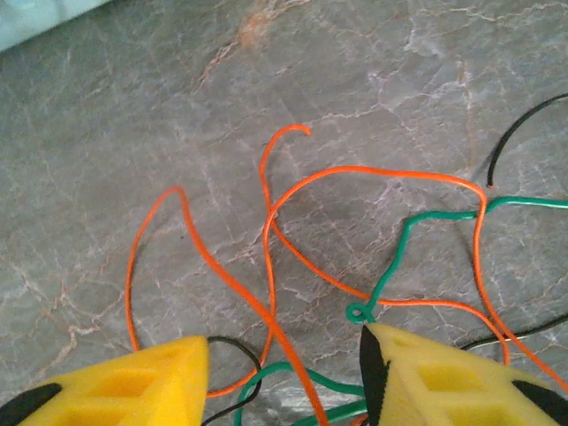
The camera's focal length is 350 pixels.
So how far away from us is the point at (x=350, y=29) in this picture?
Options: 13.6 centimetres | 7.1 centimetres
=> 13.6 centimetres
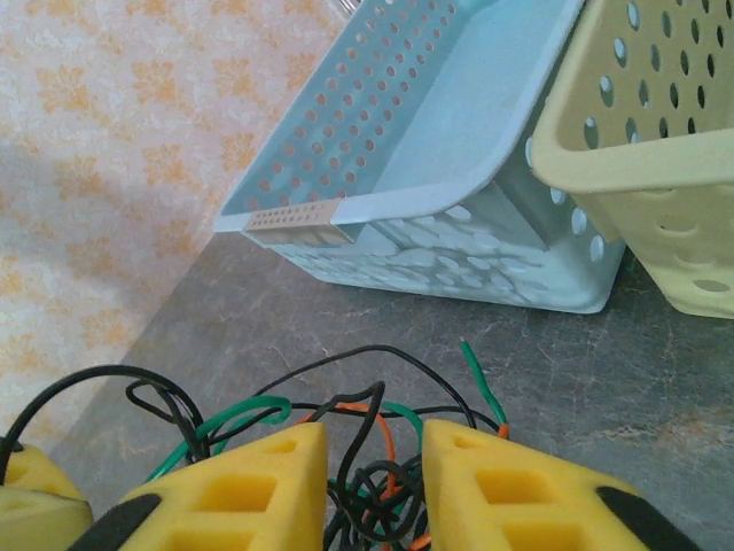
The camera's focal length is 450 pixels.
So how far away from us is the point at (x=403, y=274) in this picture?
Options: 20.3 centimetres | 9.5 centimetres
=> 20.3 centimetres
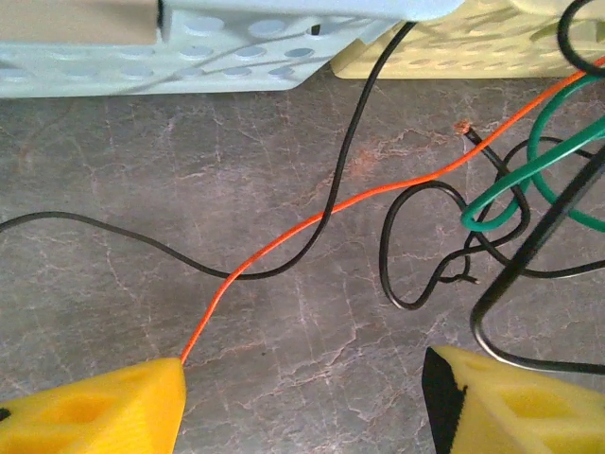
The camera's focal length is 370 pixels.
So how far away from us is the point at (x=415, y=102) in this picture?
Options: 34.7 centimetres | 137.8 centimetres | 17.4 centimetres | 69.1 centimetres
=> 17.4 centimetres
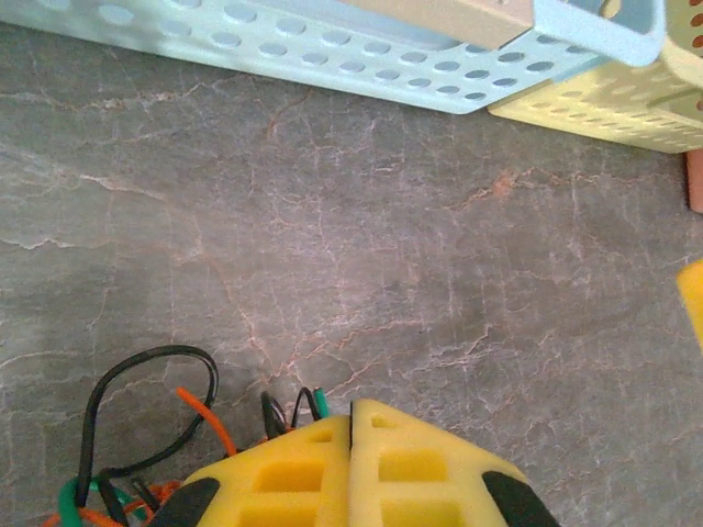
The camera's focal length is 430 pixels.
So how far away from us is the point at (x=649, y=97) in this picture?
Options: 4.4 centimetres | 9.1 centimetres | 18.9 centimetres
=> 18.9 centimetres
